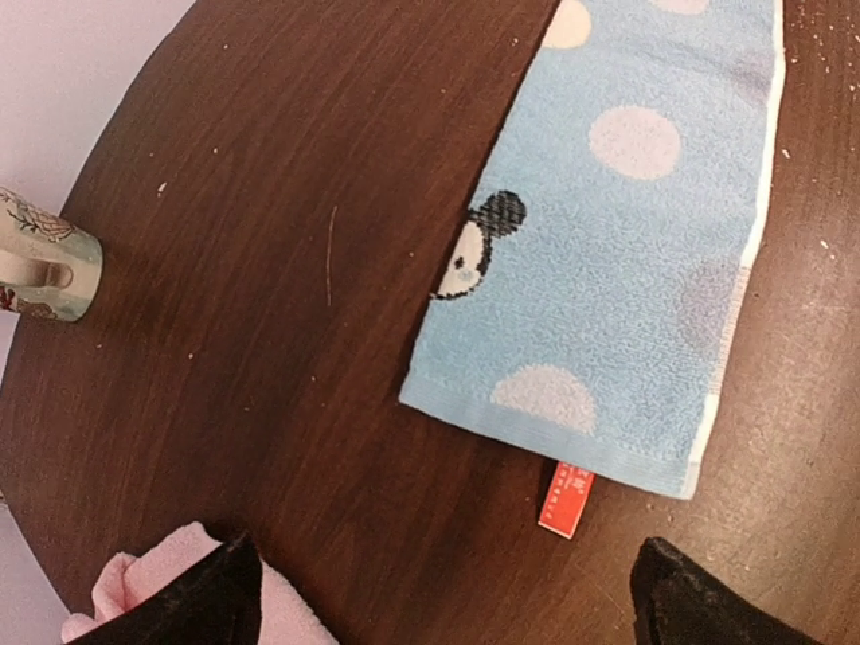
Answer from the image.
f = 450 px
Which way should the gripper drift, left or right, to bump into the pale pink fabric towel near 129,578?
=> left
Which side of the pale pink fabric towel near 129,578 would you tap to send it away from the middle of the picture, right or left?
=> right
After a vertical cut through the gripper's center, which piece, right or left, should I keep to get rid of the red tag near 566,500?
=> left
